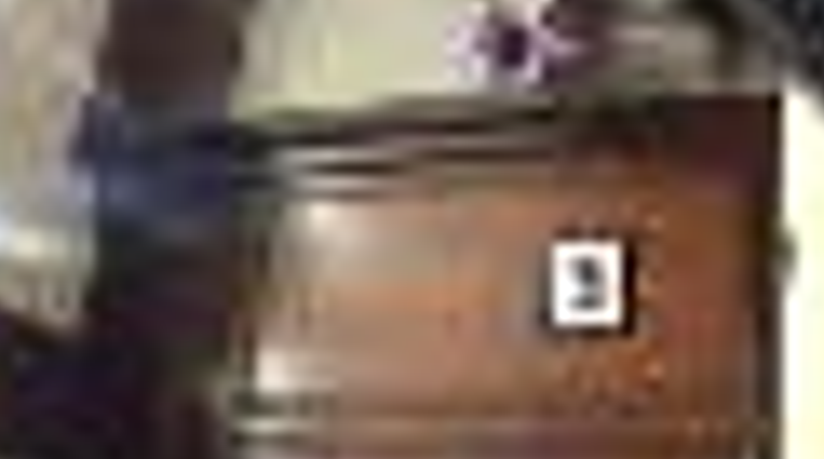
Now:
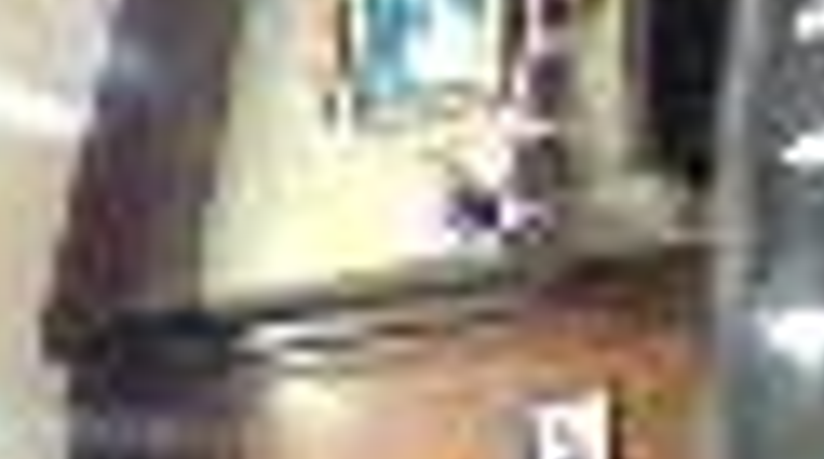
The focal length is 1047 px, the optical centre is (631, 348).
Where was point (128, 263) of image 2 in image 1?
[166, 78]
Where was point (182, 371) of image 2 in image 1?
[211, 187]
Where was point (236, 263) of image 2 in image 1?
[273, 84]
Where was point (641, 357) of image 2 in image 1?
[661, 201]
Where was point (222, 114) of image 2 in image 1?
out of view
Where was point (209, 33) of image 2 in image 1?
out of view
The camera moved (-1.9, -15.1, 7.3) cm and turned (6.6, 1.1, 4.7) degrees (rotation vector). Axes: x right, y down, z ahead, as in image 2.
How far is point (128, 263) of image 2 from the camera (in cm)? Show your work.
Match in image 1: (166, 78)
Lens distortion: too large to triangulate
Depth by eye ≈ 480.5 cm
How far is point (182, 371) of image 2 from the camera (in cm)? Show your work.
Match in image 1: (211, 187)
Lens distortion: too large to triangulate
Depth by eye ≈ 493.9 cm
